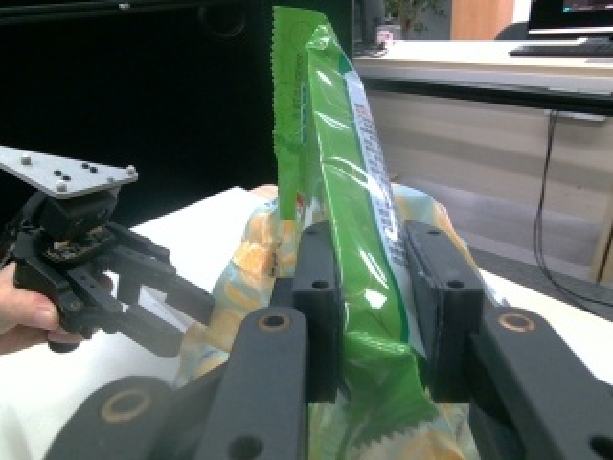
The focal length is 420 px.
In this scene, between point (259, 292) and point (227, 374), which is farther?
point (259, 292)

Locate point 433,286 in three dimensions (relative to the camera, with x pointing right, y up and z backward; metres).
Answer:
(0.024, -0.010, -0.076)

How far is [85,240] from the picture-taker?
0.996 feet

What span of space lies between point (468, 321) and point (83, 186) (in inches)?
11.05

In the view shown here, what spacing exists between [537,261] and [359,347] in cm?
170.0

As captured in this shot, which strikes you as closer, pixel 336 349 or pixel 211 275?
pixel 336 349

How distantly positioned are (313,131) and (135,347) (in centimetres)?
41.1

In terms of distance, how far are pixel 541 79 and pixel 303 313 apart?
125.4 cm

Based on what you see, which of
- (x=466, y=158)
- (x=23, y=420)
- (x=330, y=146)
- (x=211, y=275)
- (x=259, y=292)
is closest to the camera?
(x=330, y=146)

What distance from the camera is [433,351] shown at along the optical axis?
0.078 meters

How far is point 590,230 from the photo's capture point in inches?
53.88

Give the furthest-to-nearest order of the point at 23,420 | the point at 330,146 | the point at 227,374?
the point at 23,420
the point at 330,146
the point at 227,374

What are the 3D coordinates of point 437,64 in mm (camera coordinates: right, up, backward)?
(472, 594, -1459)

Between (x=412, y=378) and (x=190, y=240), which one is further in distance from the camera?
(x=190, y=240)

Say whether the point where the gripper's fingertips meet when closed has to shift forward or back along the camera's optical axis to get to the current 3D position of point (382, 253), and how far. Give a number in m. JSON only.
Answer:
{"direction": "back", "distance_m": 0.021}

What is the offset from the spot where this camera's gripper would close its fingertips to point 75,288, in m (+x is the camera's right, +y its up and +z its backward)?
(-0.165, -0.032, -0.168)

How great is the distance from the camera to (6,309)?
281 mm

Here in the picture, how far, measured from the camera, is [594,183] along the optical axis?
4.217ft

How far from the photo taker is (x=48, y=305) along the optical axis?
0.890 feet

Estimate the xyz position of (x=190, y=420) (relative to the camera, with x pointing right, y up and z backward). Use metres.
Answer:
(-0.017, -0.028, -0.063)

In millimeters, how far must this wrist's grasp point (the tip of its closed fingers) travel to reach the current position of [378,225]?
16

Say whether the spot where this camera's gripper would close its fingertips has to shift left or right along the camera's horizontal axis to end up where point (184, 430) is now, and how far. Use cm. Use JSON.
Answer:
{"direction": "left", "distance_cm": 3.4}

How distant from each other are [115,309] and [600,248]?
5.138ft

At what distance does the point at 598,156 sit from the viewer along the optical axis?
4.078 feet

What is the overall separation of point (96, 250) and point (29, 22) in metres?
1.061

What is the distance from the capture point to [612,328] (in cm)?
42.6

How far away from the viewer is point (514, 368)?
0.191 feet
